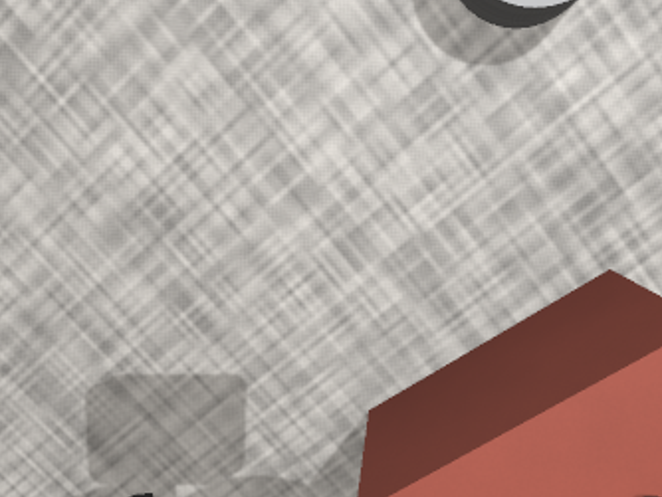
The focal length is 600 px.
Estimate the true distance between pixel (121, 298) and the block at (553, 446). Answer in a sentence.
Taking depth into account, pixel (121, 298) and the block at (553, 446) are 131 millimetres apart.
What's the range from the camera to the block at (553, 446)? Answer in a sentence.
The z-distance from the camera to the block at (553, 446) is 119 millimetres.
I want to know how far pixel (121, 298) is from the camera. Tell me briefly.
Judging by eye, pixel (121, 298) is 187 millimetres from the camera.
